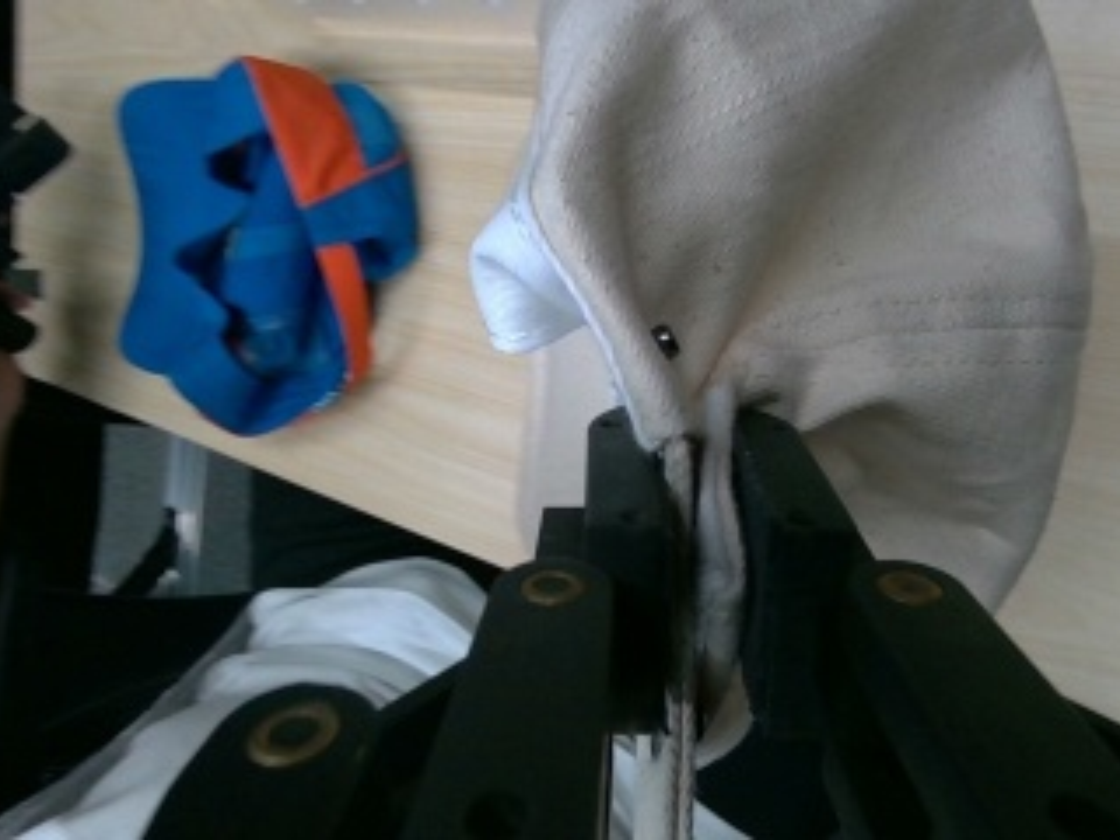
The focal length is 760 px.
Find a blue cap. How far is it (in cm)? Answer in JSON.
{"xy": [253, 239], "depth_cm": 37.5}
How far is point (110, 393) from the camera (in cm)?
51.0
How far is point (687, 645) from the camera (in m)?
0.09
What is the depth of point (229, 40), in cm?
42.0
